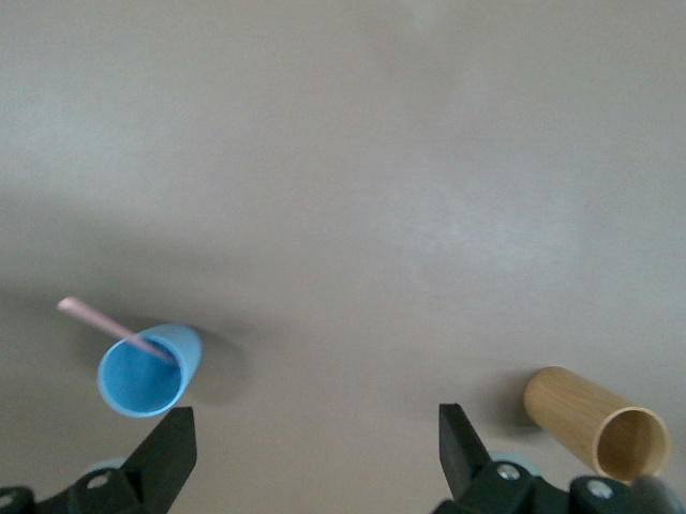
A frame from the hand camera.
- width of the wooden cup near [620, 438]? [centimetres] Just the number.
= 7.6
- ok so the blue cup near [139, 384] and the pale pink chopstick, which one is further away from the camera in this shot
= blue cup
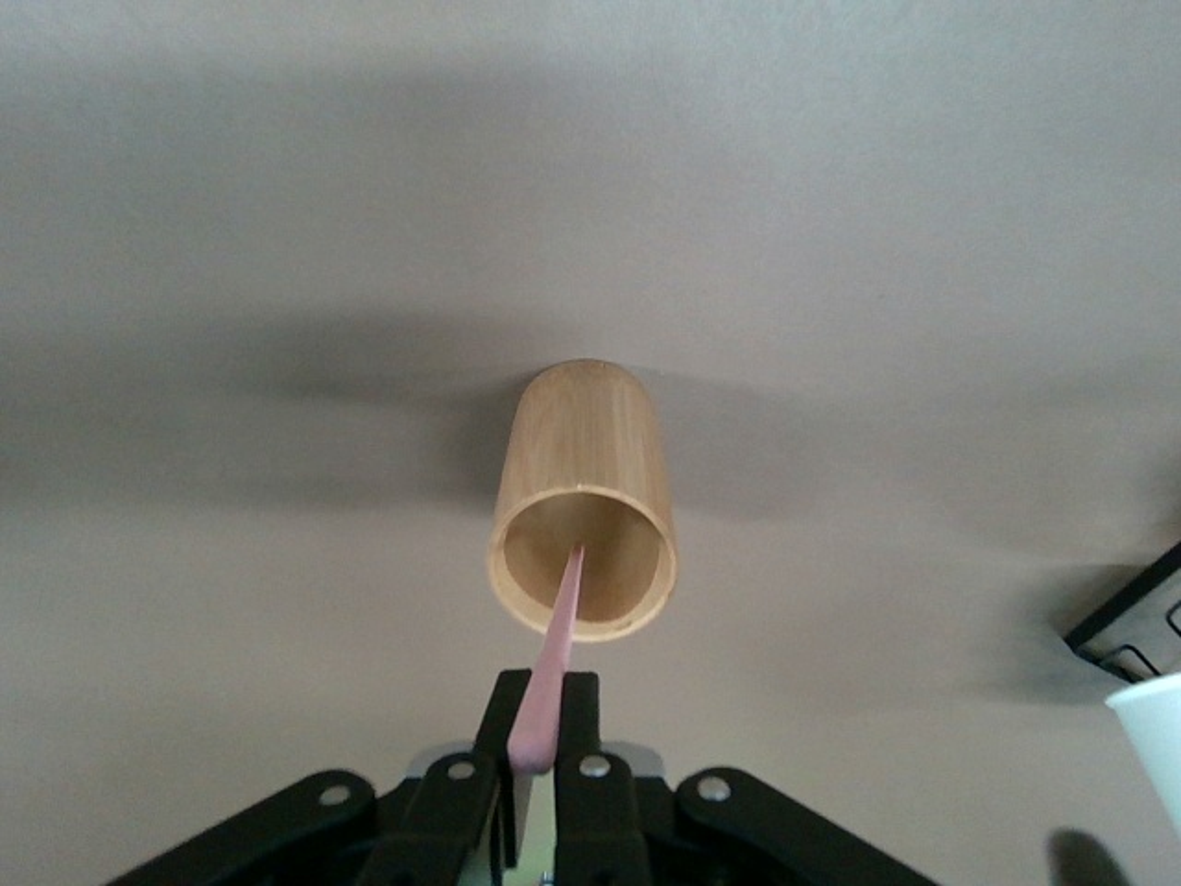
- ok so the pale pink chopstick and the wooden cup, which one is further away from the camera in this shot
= wooden cup
